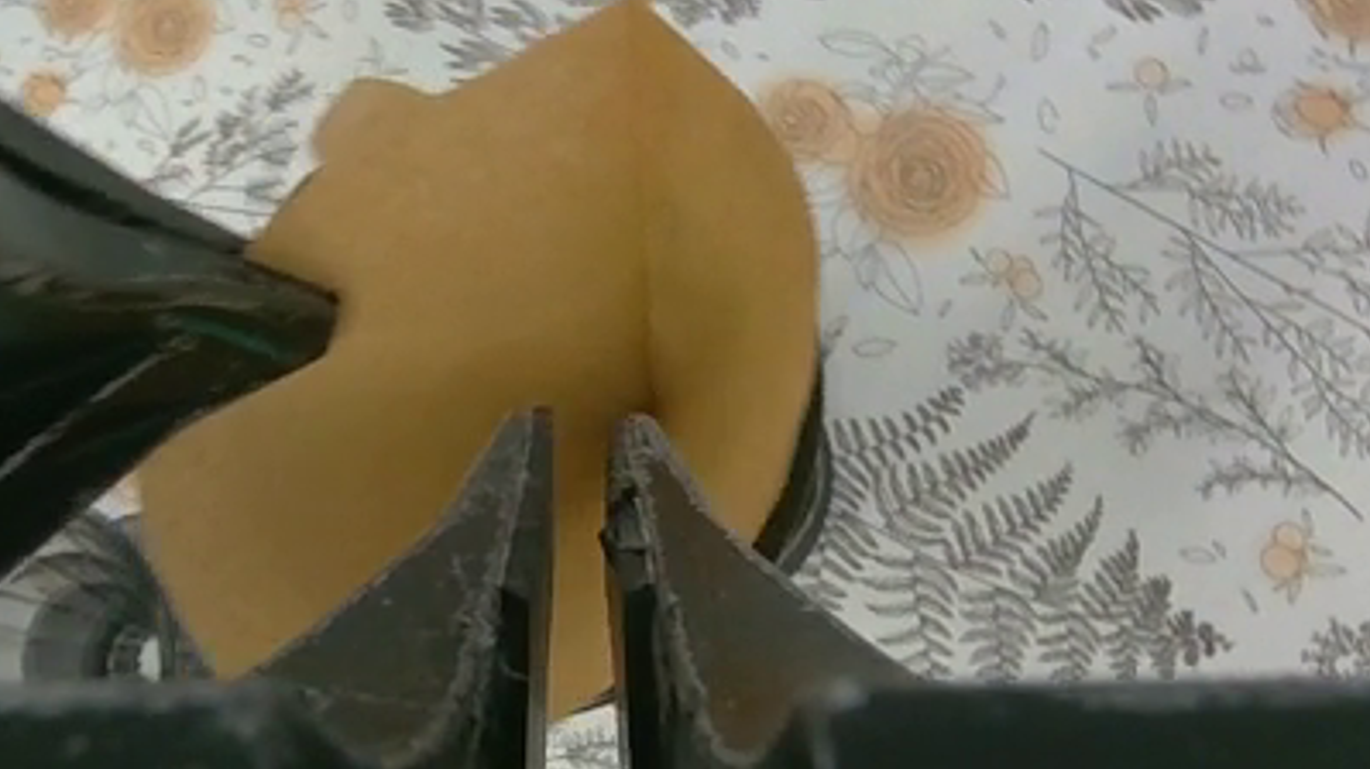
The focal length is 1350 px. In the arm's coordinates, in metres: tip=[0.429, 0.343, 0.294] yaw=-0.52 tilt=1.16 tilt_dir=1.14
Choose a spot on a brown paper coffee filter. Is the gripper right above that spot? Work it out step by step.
Brown paper coffee filter: at (568, 231)
Where the gripper would land: (774, 575)
Gap right in the picture: about -0.011 m
Gap up in the picture: about 0.040 m
Picture right, in the arm's axes = (cos(yaw), sin(yaw)) = (cos(-0.52), sin(-0.52)) = (0.868, -0.497)
Picture up, in the arm's axes = (-sin(yaw), cos(yaw)) = (0.497, 0.868)
Move = gap right * picture right + gap up * picture up = -0.011 * (0.868, -0.497) + 0.040 * (0.497, 0.868) = (0.010, 0.040) m
Target = tip + move = (0.429, 0.343) + (0.010, 0.040) = (0.439, 0.383) m
Distance to move = sqrt(0.010^2 + 0.040^2) = 0.041 m
Lined up (within 0.02 m)? 0.041 >= 0.02, so no
